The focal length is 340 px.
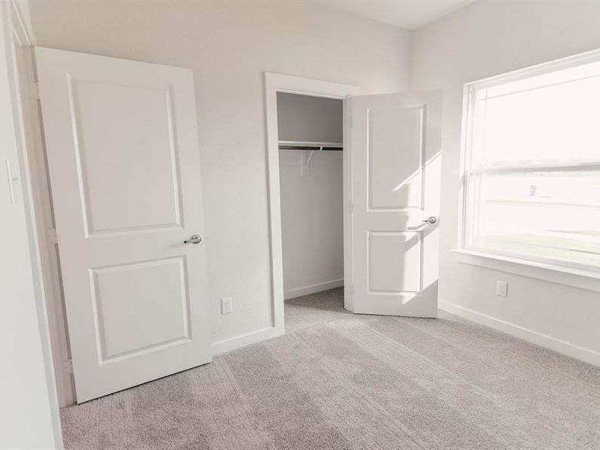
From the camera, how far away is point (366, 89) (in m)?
3.23

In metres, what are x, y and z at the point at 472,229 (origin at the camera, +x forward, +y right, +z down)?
(3.13, 1.60, 0.04)

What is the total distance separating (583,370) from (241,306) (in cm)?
244

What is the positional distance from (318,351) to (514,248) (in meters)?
1.83

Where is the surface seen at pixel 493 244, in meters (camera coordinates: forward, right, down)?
(2.98, 1.72, 0.17)

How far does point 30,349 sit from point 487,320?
316 cm

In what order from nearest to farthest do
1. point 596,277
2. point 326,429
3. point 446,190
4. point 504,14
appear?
1. point 326,429
2. point 596,277
3. point 504,14
4. point 446,190

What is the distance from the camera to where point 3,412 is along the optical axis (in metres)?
0.85

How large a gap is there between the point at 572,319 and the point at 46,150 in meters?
3.56

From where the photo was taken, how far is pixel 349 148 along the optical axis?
10.5 feet

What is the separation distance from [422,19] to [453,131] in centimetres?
111

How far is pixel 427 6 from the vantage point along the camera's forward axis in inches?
117

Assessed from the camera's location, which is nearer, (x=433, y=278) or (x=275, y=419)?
(x=275, y=419)

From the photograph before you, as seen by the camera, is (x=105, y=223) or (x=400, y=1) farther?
(x=400, y=1)

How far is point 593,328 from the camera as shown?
90.9 inches

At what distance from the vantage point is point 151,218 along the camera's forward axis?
2223 mm

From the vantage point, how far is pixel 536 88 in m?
2.58

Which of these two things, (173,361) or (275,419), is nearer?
(275,419)

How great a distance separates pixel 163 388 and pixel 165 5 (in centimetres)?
247

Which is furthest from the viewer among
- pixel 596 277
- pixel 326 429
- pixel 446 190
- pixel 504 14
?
pixel 446 190

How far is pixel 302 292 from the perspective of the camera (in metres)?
3.93

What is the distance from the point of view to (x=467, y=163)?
10.1 feet

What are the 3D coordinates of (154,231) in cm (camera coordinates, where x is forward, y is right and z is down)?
(223, -94, 4)
